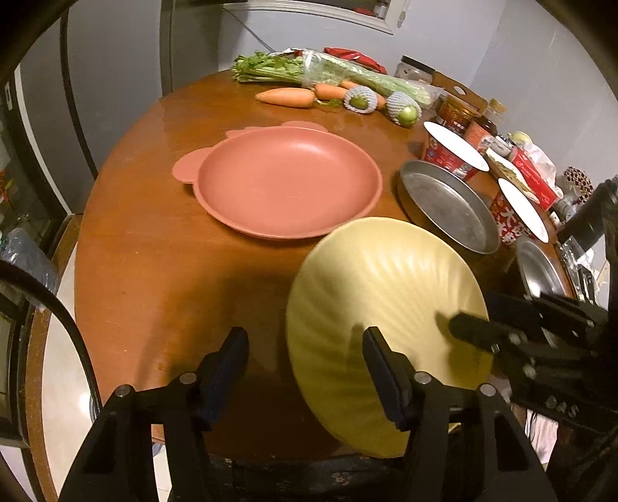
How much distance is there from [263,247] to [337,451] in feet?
0.456

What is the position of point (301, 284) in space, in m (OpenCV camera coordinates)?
(-0.003, 0.008, 0.125)

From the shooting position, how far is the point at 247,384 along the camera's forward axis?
0.116 m

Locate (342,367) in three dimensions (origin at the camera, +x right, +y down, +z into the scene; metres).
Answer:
(0.019, 0.052, 0.119)

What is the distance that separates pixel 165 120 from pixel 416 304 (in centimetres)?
37.3

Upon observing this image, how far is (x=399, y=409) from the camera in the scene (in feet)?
0.214

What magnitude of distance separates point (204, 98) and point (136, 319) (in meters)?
0.363

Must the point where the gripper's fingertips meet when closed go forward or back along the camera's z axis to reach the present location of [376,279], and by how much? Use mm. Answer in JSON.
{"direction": "forward", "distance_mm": 22}

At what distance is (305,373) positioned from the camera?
10.7cm

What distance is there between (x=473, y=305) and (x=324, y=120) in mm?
298

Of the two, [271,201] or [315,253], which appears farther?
[271,201]

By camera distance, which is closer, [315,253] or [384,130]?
[315,253]

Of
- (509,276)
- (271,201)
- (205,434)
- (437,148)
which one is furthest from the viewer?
(437,148)

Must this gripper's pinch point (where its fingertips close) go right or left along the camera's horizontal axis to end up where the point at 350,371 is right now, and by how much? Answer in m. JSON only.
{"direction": "right", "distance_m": 0.024}

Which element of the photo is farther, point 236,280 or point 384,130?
point 384,130

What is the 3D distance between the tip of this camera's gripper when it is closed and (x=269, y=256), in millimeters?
58

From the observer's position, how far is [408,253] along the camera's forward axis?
160 mm

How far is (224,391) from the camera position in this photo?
7.8cm

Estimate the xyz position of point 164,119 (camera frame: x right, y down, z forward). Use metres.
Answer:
(-0.202, -0.212, 0.240)

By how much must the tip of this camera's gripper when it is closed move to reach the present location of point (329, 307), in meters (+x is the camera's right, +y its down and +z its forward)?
(0.013, -0.013, 0.001)

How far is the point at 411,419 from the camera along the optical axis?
0.061m

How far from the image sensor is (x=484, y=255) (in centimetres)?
17.8

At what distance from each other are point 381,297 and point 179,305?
0.422 feet

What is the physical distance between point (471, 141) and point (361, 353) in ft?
1.552

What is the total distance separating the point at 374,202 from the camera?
17.2 cm

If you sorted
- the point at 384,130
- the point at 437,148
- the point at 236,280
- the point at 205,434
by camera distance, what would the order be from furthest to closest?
the point at 384,130 > the point at 437,148 > the point at 236,280 > the point at 205,434

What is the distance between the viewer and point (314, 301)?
0.127 metres
